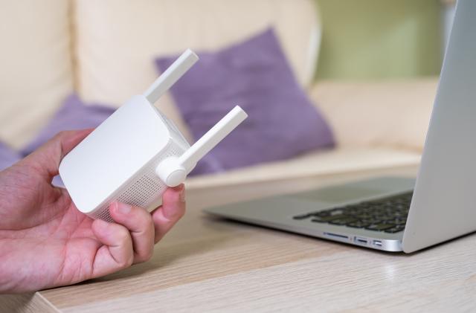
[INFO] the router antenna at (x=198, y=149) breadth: 1.3 cm
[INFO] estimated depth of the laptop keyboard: 95.1 cm
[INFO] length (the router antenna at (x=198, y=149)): 9.2 cm
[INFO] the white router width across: 8.0 cm
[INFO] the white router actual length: 16.5 cm
